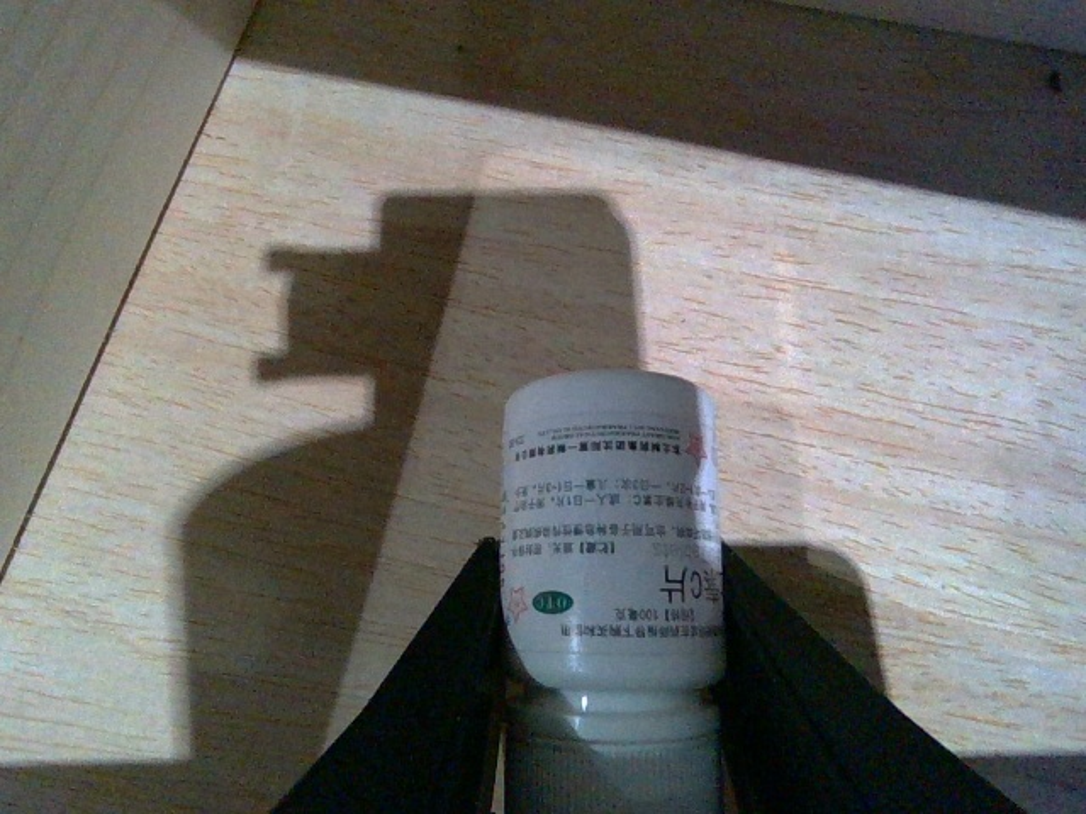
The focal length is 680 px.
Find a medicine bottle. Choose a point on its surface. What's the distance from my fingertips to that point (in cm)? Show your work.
Where the fingertips would meet: pixel (596, 566), depth ≈ 10.0 cm
Medicine bottle: pixel (613, 602), depth ≈ 7.7 cm
Forward = object depth - fingertip depth = 7.7 - 10.0 = -2.3 cm
Right of the fingertips ≈ 0.0 cm
Down from the fingertips ≈ -0.1 cm
Total distance = √(forward² + right² + down²) = √((-2.3)² + 0.0² + (-0.1)²) = 2.3 cm
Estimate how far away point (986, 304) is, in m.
0.12
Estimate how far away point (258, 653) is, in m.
0.10
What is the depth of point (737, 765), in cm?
8.6
